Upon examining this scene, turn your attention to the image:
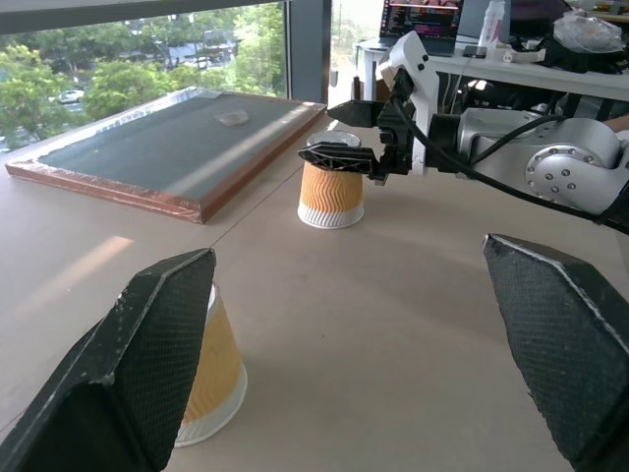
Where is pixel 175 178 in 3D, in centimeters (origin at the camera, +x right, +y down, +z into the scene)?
(-17.3, -7.3, 48.6)

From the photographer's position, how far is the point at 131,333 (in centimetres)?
6.2

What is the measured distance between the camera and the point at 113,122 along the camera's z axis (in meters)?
0.65

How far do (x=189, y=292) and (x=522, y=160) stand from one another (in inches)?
11.04

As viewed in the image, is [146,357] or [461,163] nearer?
[146,357]

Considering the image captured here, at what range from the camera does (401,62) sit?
0.940 feet

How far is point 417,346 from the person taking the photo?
0.972 feet

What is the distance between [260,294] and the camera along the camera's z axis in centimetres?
34.2

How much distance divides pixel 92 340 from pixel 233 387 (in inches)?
7.93

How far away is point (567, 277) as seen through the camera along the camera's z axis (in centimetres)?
7.1

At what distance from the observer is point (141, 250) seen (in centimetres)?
39.0

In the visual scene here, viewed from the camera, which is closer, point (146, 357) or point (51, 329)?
point (146, 357)

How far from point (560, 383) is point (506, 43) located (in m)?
1.44

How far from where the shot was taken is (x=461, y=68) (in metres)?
1.11

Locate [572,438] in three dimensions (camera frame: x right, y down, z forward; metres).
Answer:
(0.046, 0.036, 0.068)

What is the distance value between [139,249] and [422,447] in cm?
31.0

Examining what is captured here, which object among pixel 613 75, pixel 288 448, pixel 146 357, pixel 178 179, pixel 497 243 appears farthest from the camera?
pixel 613 75

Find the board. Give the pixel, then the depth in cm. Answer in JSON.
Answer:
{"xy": [167, 147], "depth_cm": 56.0}
